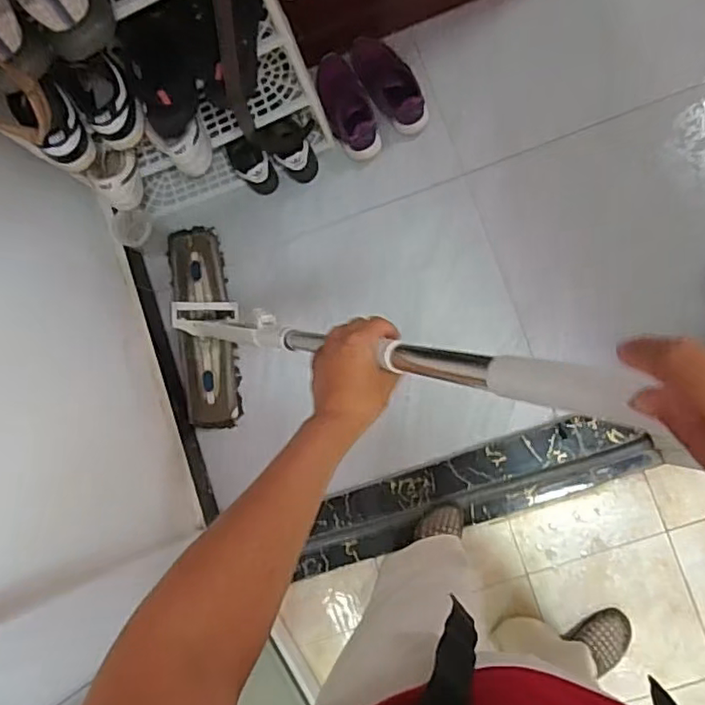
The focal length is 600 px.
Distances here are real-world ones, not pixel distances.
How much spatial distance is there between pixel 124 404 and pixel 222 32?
2.463 ft

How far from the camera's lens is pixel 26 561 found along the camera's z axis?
105.1cm

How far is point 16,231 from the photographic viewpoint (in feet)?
3.943

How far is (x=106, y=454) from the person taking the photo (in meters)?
1.237

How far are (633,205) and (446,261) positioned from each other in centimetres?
42.3

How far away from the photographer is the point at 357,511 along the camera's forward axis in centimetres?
134.6

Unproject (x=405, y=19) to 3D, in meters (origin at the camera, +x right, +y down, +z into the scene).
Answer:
(0.131, -0.812, 1.498)

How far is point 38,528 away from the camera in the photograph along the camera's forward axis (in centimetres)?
108.4

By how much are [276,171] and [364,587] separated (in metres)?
0.979

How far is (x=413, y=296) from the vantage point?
1.424 meters

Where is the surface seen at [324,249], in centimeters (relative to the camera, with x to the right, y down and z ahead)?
(-6.5, -24.2, 143.6)

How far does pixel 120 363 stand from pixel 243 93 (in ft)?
2.036

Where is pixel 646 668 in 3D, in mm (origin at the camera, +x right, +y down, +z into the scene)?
(617, 665, 1227)

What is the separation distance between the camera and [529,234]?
134.2 cm

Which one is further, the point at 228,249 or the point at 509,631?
the point at 228,249

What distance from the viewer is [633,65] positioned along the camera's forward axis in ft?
4.495

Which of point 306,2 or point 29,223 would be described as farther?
point 306,2

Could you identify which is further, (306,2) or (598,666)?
(306,2)

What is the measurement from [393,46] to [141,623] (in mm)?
1491

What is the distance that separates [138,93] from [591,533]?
48.91 inches

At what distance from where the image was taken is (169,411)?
1.366 meters
